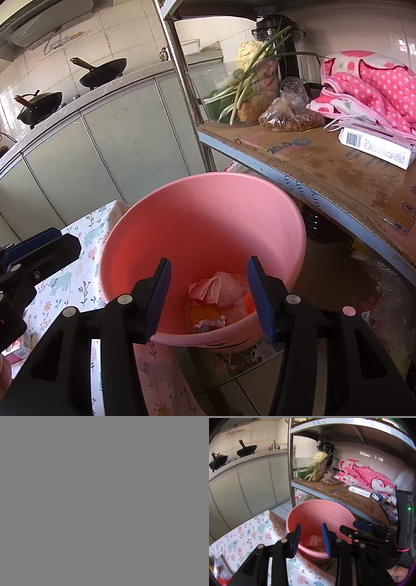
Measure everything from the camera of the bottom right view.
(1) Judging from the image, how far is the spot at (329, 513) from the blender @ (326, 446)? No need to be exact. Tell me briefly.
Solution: ~50 centimeters
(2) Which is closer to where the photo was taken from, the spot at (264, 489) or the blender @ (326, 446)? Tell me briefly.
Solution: The blender @ (326, 446), I think.
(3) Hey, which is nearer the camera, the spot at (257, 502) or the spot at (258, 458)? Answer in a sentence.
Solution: The spot at (258, 458) is closer to the camera.
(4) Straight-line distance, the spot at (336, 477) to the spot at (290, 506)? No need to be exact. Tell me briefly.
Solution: Roughly 80 centimeters in a straight line.
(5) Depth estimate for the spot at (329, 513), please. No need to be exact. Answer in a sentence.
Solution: That's 34 centimeters.
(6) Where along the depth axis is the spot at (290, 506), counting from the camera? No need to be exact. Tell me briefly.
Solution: Estimated at 112 centimeters.
